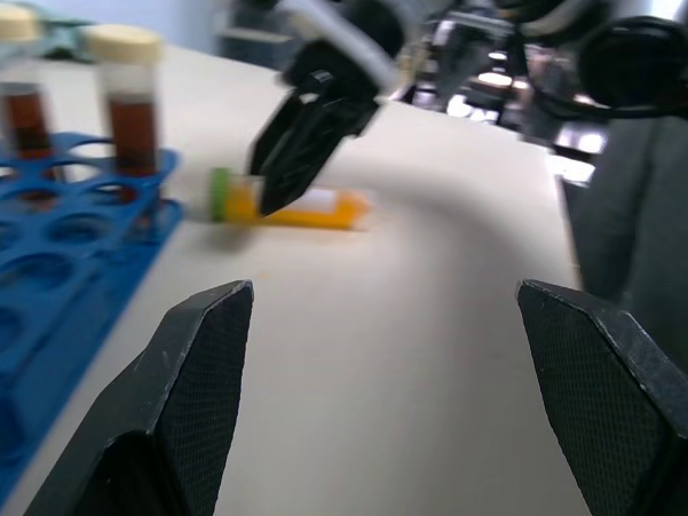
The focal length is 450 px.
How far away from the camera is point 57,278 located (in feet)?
0.606

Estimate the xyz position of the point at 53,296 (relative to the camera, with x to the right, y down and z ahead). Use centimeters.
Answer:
(-11.1, 1.5, 17.0)

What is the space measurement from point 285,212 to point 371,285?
8.1cm

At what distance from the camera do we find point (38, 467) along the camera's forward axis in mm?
157

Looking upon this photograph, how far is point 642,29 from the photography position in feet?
0.776

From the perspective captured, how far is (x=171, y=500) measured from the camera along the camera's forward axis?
0.061 m

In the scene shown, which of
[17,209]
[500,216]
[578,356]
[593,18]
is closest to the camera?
[578,356]

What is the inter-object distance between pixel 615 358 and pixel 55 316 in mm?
176

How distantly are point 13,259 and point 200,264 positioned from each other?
0.321ft

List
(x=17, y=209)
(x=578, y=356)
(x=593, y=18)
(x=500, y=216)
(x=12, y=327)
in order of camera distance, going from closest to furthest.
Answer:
(x=578, y=356)
(x=12, y=327)
(x=17, y=209)
(x=593, y=18)
(x=500, y=216)

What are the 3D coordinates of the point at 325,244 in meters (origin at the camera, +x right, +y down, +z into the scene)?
(-0.012, -0.009, 0.301)

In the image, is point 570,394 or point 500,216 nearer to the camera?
point 570,394

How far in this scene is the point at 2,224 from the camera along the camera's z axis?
0.204m

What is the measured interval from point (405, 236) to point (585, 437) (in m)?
0.257

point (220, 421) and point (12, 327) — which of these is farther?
point (12, 327)

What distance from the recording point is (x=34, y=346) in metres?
0.153

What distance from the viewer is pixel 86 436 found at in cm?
5.7

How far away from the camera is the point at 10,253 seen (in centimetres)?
18.6

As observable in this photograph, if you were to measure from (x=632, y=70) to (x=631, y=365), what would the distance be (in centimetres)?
25.0

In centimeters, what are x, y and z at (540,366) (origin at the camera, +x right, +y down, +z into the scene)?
(3.9, 2.2, 9.0)

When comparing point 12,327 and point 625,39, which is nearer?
point 12,327

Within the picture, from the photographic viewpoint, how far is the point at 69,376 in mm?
178

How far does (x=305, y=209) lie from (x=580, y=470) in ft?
0.822
